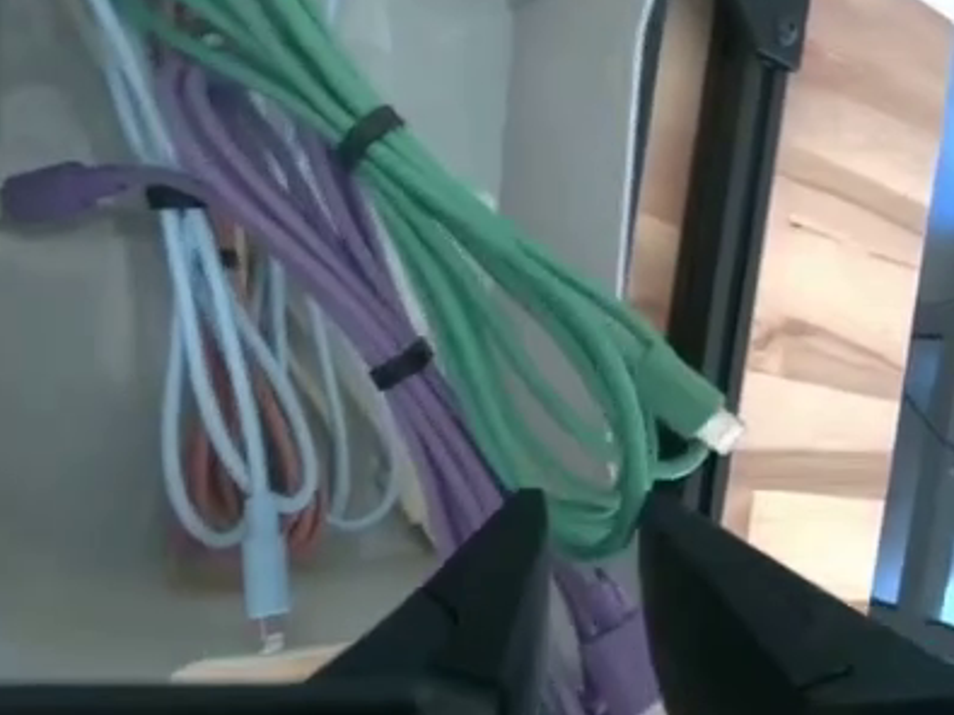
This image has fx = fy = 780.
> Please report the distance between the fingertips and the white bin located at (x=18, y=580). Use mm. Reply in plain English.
The distance from the fingertips to the white bin is 139 mm.
